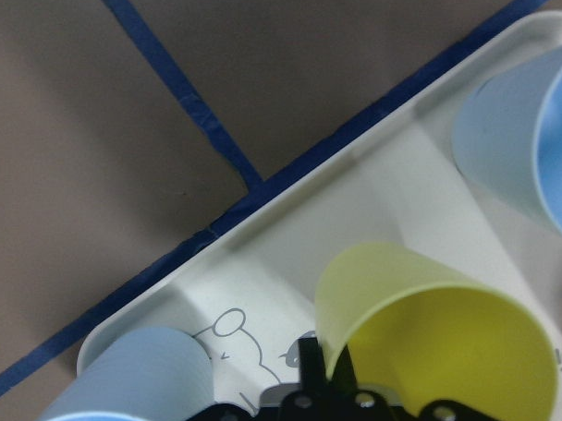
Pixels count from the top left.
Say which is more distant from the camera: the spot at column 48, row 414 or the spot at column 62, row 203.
spot at column 62, row 203
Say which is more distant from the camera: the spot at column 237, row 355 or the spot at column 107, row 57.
spot at column 237, row 355
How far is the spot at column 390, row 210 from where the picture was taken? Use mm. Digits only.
214
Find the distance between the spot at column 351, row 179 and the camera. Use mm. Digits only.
210
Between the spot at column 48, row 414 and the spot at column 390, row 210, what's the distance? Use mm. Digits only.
166
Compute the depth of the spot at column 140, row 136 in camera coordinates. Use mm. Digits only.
204
